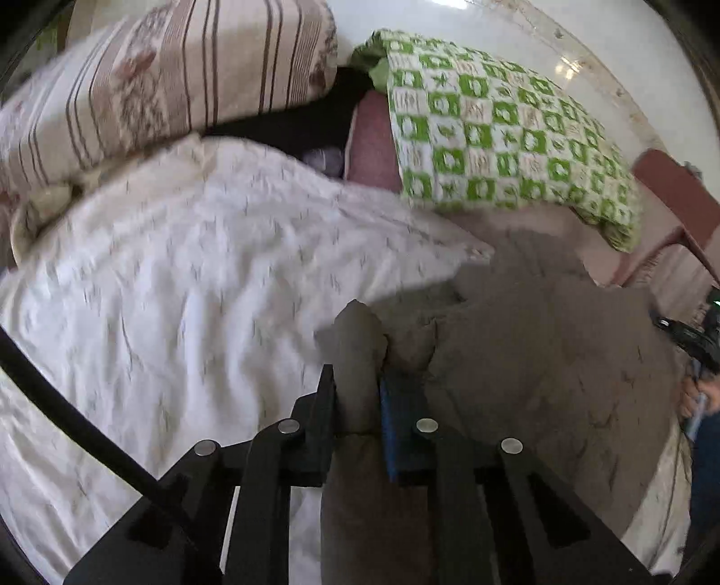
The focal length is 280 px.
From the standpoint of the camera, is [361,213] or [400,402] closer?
[400,402]

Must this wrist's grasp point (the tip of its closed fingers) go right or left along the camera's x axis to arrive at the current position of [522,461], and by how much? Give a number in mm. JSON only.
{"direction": "right", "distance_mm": 46}

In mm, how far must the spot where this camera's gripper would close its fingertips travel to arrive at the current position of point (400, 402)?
42

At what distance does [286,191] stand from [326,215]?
2.46 inches

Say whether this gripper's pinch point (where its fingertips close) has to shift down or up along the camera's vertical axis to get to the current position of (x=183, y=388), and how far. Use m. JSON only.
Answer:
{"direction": "down", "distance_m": 0.031}

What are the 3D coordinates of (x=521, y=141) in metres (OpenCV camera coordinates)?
(0.232, -0.227, 0.296)

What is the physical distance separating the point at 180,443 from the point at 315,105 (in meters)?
0.458

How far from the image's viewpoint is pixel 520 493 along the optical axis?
0.155 feet

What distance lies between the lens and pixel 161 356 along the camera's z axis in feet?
0.593

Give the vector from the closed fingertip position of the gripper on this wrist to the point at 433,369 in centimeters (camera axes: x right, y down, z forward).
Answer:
(5.0, 1.0, 4.5)

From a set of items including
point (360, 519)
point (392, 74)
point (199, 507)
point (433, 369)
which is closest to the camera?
point (199, 507)

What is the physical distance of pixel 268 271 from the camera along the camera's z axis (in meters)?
0.266

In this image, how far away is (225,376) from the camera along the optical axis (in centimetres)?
18.8

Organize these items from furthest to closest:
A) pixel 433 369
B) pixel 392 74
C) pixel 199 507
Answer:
pixel 392 74 → pixel 433 369 → pixel 199 507

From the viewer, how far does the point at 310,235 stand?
31.9 cm

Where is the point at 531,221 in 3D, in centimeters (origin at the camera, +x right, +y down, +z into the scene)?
(30.5, -14.0, 40.5)

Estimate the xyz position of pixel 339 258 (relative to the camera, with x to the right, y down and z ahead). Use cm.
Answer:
(-2.2, -4.8, 31.7)

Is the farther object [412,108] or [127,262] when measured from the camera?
[412,108]

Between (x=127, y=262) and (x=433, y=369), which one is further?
(x=127, y=262)

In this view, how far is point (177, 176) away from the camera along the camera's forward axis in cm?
28.1

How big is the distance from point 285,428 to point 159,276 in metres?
0.238

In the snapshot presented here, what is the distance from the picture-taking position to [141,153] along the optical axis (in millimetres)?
253

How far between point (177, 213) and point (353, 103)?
33.5 centimetres

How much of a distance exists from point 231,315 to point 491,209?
377 millimetres

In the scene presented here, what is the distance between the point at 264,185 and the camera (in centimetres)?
32.8

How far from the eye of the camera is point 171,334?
19.5 cm

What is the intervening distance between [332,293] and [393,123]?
0.782 ft
